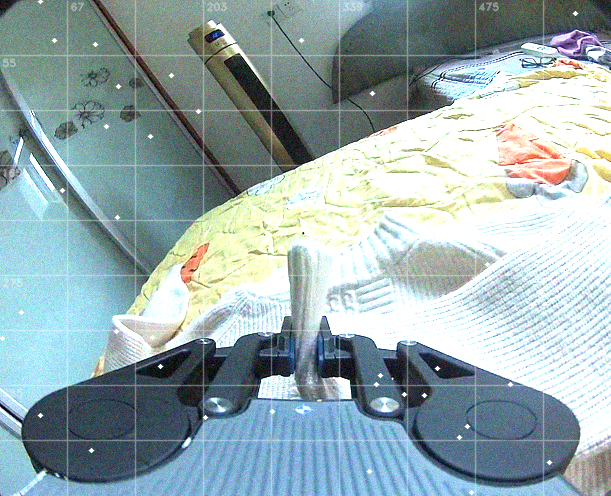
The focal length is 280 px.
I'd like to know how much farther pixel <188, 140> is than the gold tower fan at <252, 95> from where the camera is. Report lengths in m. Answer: 0.54
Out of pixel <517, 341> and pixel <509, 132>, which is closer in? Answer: pixel <517, 341>
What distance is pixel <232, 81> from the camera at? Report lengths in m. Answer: 0.77
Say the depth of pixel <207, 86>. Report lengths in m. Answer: 1.20
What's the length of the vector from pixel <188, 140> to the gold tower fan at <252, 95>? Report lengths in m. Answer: 0.71
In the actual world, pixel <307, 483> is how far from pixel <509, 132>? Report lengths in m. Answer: 0.43
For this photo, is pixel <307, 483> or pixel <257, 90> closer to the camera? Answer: pixel <307, 483>
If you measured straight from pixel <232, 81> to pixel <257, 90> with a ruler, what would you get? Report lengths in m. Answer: 0.09
